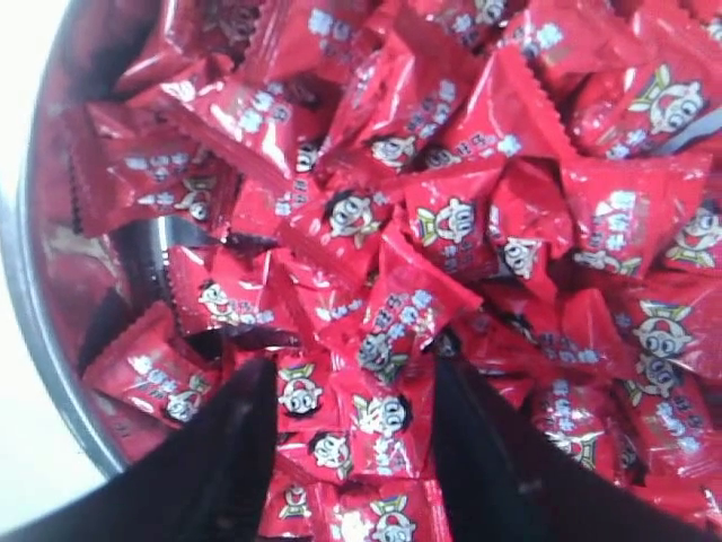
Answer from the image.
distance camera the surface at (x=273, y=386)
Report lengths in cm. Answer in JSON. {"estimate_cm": 11.0}
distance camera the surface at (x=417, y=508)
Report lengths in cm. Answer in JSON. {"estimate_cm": 16.4}
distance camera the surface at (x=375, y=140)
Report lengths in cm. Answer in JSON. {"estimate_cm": 12.3}
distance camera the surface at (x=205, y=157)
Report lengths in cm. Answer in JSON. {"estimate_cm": 14.4}
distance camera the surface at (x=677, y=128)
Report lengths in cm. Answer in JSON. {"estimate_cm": 12.3}
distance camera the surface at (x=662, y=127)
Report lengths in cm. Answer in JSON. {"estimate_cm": 12.3}
